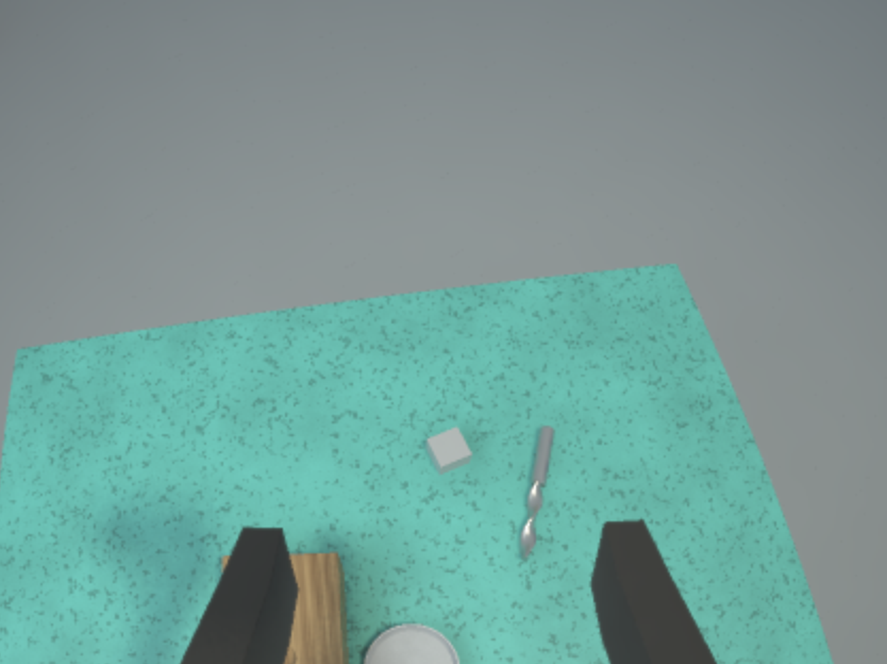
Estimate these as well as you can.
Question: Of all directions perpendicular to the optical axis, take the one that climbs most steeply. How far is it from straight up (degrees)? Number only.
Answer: 56

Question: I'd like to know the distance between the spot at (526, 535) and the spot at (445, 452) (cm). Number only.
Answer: 8.4

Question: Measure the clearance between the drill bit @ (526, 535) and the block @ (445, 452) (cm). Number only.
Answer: 4.7

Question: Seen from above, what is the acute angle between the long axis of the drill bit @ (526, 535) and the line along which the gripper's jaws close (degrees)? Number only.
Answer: 76

